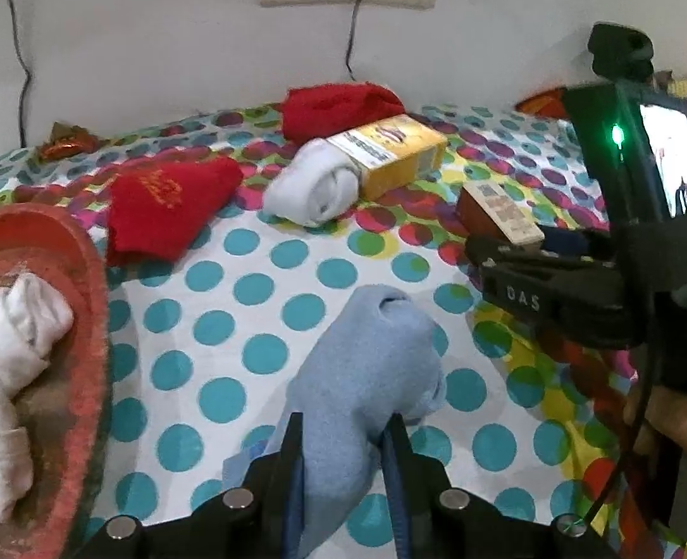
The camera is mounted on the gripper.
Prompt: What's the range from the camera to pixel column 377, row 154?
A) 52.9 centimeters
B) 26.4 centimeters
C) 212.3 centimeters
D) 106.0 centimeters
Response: B)

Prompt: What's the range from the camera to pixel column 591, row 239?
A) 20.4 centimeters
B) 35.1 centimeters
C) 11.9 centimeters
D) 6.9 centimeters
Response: A)

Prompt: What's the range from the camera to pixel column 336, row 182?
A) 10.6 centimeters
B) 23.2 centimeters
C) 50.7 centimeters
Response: B)

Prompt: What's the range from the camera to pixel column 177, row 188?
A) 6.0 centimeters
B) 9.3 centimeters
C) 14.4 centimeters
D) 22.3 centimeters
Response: D)

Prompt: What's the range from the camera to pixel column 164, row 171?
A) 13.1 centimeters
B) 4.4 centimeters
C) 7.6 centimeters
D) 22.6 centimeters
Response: D)

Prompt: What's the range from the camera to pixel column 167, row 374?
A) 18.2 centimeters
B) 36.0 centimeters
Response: A)

